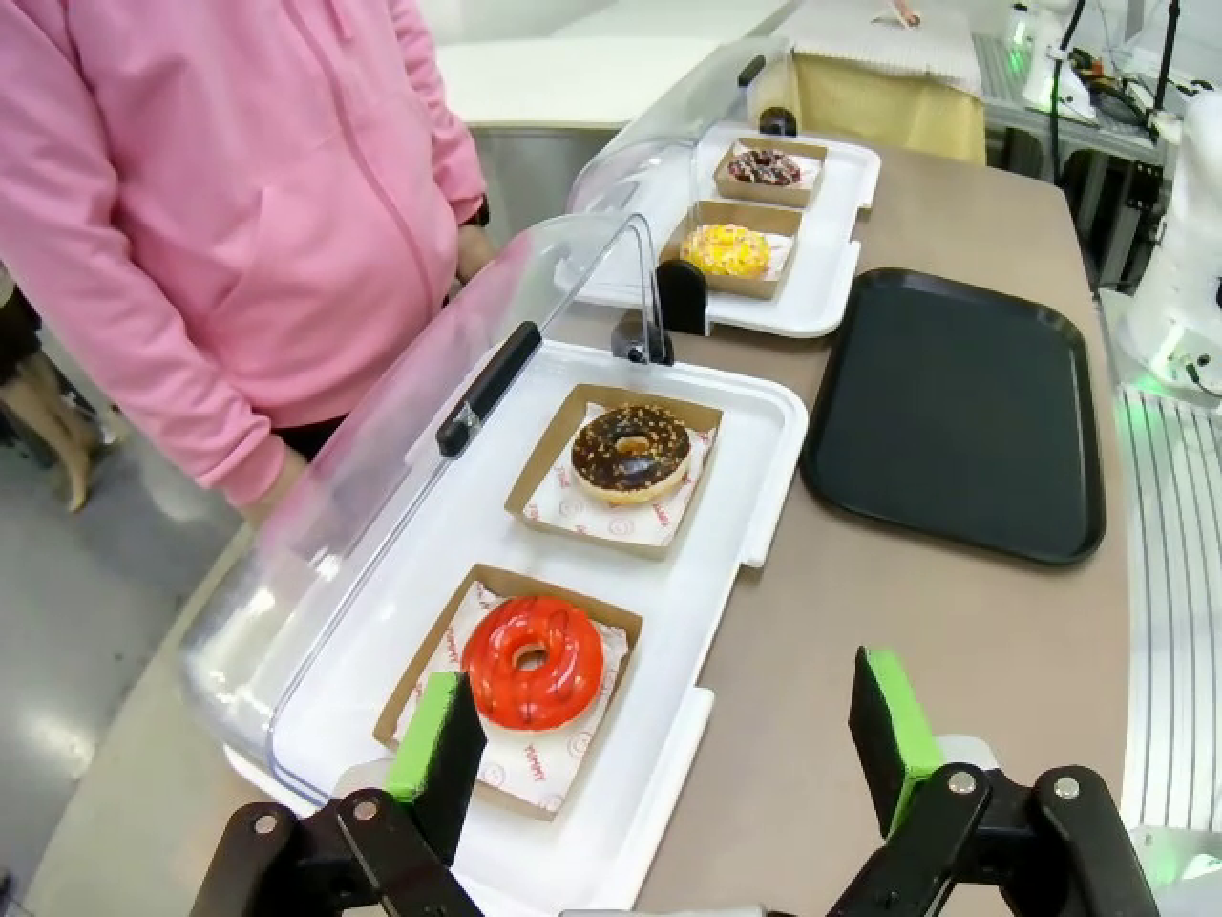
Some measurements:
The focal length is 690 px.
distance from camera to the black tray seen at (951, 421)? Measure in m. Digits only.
0.564
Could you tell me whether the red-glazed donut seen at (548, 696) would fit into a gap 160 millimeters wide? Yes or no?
Yes.
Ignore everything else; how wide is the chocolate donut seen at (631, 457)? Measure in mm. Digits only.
92
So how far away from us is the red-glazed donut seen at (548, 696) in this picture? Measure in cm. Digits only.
40.5
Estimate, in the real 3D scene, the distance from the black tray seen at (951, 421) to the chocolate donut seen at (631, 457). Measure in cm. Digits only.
29.0
